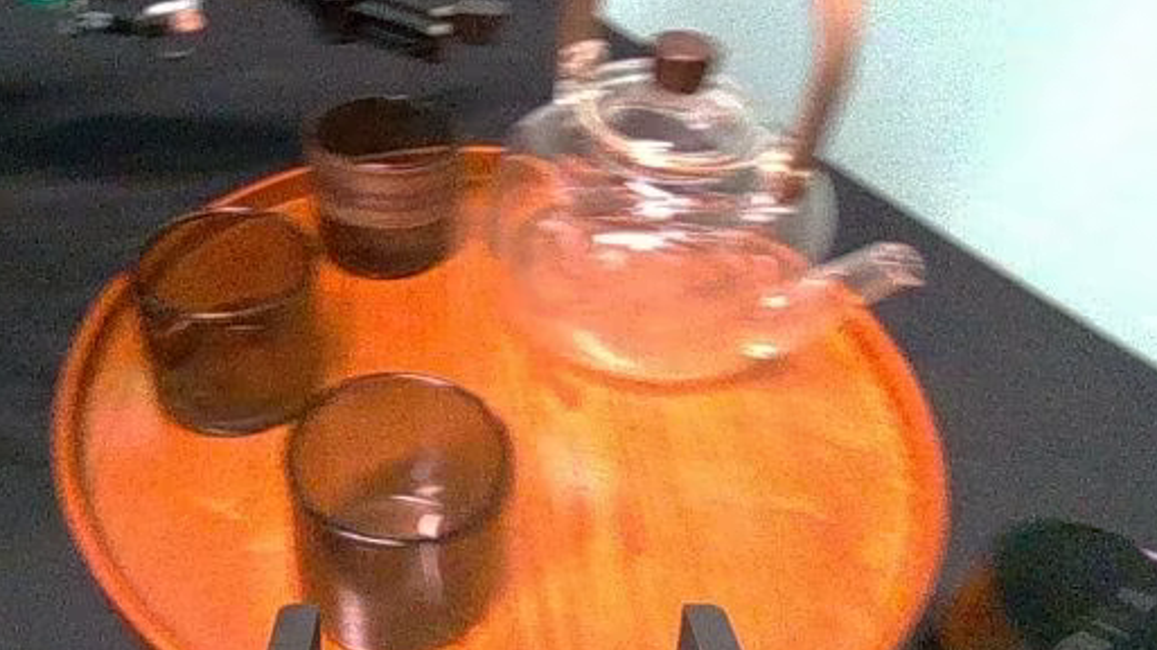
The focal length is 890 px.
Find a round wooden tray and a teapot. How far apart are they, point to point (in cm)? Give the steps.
Round wooden tray: pixel (776, 497), depth ≈ 32.7 cm
Teapot: pixel (661, 226), depth ≈ 33.1 cm
Offset in the image plane ≈ 10.9 cm
Depth offset = 33.1 − 32.7 = 0.4 cm
Distance = √(offset in the image plane² + depth offset²) = √(10.9² + 0.4²) = 10.9 cm
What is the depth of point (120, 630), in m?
0.27
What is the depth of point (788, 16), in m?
0.54
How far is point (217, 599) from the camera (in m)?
0.28
